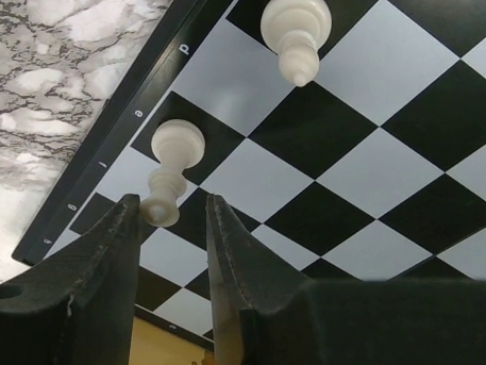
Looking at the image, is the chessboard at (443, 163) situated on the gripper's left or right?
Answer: The chessboard at (443, 163)? right.
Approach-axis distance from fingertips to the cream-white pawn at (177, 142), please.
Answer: About 2.3cm.
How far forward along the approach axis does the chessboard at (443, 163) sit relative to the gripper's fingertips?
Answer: Looks like 1.5cm.
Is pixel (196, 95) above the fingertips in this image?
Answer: Yes.
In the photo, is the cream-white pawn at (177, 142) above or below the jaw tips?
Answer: The cream-white pawn at (177, 142) appears above the jaw tips in the photo.
